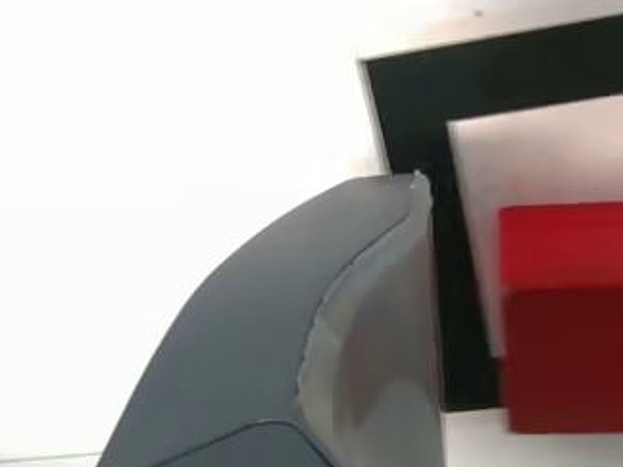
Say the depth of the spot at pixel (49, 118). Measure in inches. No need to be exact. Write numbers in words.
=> Eight inches
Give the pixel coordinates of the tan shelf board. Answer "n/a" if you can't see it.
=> n/a
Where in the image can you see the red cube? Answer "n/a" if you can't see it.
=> (597, 314)
